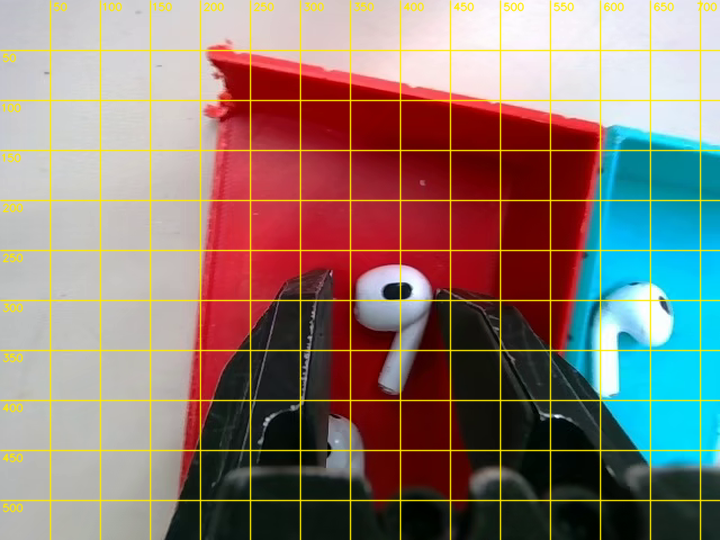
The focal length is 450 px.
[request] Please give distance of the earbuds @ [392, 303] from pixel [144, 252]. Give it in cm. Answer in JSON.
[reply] {"answer_cm": 5.9}
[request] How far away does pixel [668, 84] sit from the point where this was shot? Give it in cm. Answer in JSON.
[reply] {"answer_cm": 11.6}
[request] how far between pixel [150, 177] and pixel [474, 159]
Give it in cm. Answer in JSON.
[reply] {"answer_cm": 7.8}
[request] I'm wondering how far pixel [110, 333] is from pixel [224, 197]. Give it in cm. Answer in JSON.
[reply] {"answer_cm": 4.2}
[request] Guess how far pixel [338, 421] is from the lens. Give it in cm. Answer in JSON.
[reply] {"answer_cm": 10.4}
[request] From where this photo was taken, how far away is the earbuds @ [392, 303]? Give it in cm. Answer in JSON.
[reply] {"answer_cm": 9.9}
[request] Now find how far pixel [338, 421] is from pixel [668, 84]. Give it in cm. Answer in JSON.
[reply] {"answer_cm": 12.2}
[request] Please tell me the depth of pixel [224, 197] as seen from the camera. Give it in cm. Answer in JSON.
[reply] {"answer_cm": 10.5}
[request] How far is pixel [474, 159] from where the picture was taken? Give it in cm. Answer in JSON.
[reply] {"answer_cm": 11.0}
